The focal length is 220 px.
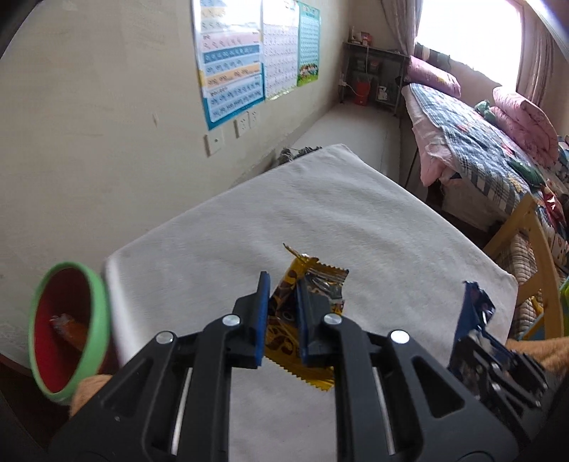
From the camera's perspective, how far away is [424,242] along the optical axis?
299mm

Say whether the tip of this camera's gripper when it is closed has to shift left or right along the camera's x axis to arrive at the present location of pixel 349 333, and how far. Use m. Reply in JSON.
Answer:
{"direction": "right", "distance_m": 0.024}

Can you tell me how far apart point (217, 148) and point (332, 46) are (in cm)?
156.0

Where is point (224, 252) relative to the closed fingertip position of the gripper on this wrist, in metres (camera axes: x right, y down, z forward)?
(-0.080, 0.005, 0.164)

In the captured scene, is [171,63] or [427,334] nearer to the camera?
[427,334]

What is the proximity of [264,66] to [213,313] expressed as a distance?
3.242ft

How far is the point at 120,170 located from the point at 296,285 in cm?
56.1

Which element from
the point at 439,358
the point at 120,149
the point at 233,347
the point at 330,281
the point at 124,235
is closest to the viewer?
the point at 233,347

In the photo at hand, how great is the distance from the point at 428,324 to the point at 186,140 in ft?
2.460

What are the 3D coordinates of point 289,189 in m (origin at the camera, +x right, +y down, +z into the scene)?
(0.012, -0.060, 0.382)

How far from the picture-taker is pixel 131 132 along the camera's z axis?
1.383ft

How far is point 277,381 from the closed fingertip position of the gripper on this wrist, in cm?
13.9

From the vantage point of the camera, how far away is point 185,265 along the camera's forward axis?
277 mm

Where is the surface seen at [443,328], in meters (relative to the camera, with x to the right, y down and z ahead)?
(0.211, 0.138, 0.204)

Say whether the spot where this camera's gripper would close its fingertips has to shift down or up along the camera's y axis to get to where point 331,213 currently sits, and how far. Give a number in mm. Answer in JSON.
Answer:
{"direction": "up", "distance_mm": 50}

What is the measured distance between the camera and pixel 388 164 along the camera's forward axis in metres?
1.254

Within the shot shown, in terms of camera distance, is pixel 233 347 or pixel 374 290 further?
pixel 374 290

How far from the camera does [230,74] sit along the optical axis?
653mm

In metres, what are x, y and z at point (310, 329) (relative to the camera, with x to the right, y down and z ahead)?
(0.010, 0.039, 0.073)

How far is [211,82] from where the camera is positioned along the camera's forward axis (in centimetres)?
59.4

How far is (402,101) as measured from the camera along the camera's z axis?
5.949 ft

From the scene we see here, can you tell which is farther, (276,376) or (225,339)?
(276,376)

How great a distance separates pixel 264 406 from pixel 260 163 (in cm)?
107.7

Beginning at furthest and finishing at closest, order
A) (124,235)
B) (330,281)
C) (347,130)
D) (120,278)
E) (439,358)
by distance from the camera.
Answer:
(347,130) → (124,235) → (120,278) → (439,358) → (330,281)

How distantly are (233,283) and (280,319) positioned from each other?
170 millimetres

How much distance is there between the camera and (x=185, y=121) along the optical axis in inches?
22.75

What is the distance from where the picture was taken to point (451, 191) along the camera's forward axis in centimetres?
46.1
